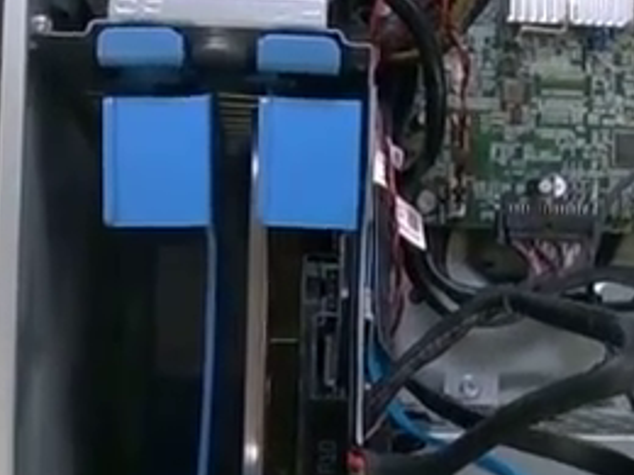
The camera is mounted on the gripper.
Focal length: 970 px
**Checking: how far is the disk near (325, 381) from the spot at (240, 52)?
Options: 4.0 cm | 12.2 cm | 2.3 cm | 7.0 cm**
7.0 cm

**distance from camera to the spot at (101, 354)?
Options: 15.8 cm | 28.8 cm**
28.8 cm

**In this picture, how far from the camera is the disk near (325, 381)?
Options: 9.5 cm | 2.2 cm | 4.6 cm | 19.7 cm**
19.7 cm

